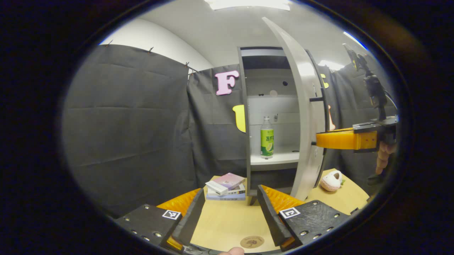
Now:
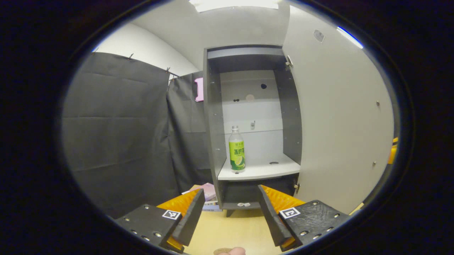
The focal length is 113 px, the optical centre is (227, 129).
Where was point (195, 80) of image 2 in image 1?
[216, 75]
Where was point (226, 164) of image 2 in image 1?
[255, 151]
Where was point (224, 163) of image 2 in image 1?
[252, 152]
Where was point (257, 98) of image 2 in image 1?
[280, 94]
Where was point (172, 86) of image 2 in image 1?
[192, 80]
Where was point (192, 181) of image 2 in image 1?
[210, 173]
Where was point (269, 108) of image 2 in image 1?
[290, 103]
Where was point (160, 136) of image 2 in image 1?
[182, 127]
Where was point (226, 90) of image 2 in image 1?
[251, 85]
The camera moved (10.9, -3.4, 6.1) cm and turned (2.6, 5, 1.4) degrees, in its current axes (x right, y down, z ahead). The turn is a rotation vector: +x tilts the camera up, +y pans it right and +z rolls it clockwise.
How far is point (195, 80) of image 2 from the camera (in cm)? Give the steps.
In image 1: (216, 75)
Lens distortion: too large to triangulate
Depth by eye ≈ 117.7 cm
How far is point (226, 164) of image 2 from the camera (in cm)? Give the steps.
In image 1: (255, 151)
Lens distortion: too large to triangulate
Depth by eye ≈ 57.9 cm
